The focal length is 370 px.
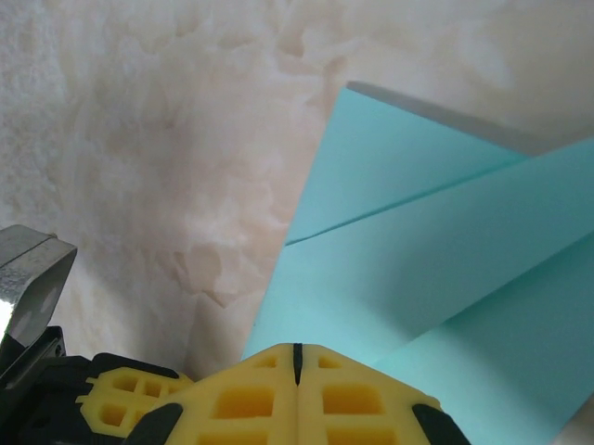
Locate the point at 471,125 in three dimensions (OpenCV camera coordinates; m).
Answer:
(0.046, -0.026, 0.095)

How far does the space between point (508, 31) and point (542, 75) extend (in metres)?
0.014

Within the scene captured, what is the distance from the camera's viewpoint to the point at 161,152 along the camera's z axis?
7.69 inches

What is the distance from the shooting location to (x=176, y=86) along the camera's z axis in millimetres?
183

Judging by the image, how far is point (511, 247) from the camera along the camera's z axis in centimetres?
9.0

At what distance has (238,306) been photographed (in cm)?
16.1

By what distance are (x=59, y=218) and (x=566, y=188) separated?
0.350 meters

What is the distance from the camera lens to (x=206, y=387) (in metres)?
0.070

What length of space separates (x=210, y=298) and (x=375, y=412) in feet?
0.395

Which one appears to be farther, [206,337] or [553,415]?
[206,337]

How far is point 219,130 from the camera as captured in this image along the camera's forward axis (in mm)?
163

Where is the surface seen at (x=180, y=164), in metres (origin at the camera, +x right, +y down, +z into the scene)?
(-0.059, -0.031, 0.184)

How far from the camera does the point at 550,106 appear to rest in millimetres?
84

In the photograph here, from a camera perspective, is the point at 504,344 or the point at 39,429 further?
the point at 39,429

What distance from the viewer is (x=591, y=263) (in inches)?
3.16

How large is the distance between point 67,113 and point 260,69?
22.0 centimetres

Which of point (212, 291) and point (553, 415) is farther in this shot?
point (212, 291)

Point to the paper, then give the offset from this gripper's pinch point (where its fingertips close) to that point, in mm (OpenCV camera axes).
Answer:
(436,269), offset (39, -23, 10)
